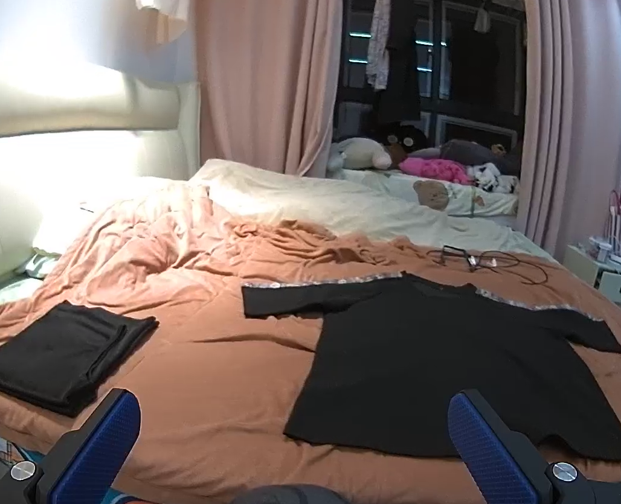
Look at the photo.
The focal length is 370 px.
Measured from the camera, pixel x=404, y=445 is 15 in away.
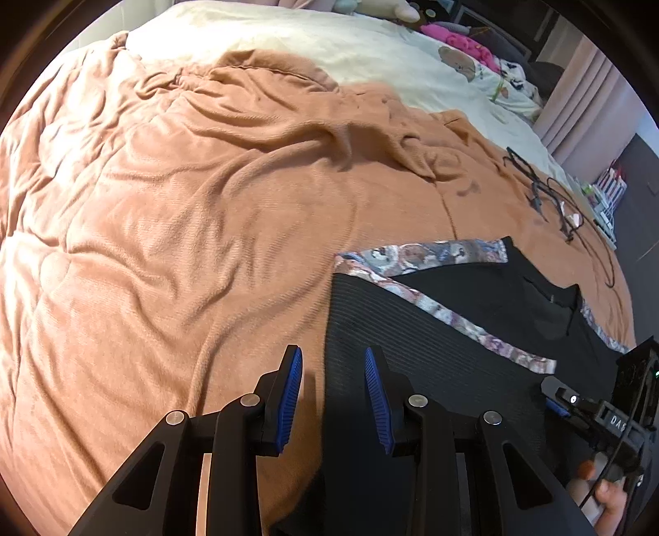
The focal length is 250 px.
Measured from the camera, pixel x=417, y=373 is 6 in away.
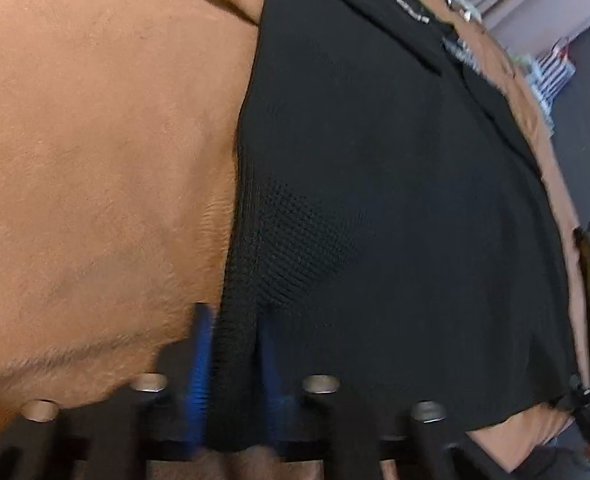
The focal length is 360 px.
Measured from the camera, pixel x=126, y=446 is 2 in away.
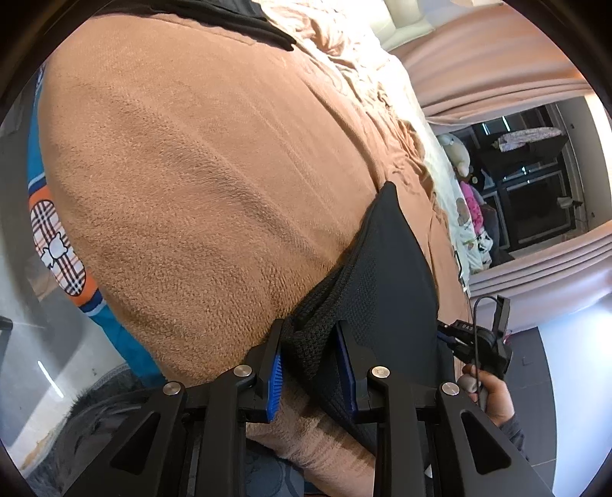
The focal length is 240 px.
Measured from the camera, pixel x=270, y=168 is 6 in away.
